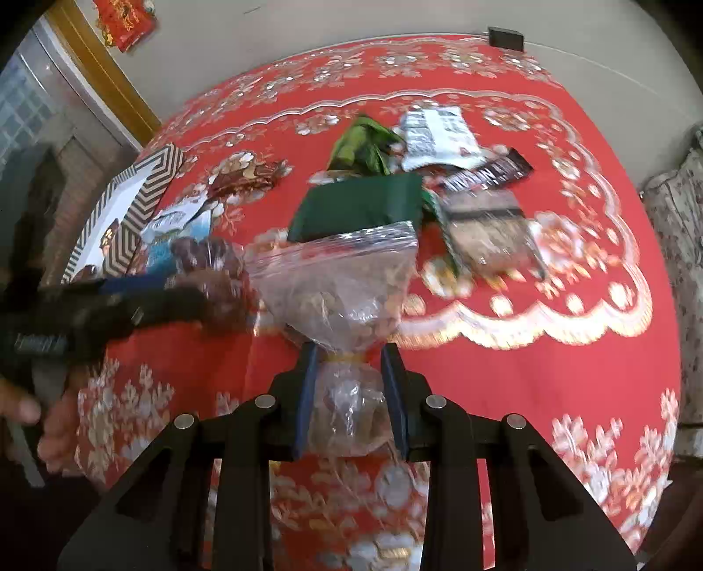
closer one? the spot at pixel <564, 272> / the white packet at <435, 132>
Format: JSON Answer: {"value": "spot at pixel <564, 272>"}
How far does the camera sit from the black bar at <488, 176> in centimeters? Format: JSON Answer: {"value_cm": 16.0}
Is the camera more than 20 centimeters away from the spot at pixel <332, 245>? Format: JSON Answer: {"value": false}
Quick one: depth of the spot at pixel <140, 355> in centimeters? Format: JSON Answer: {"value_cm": 19.0}
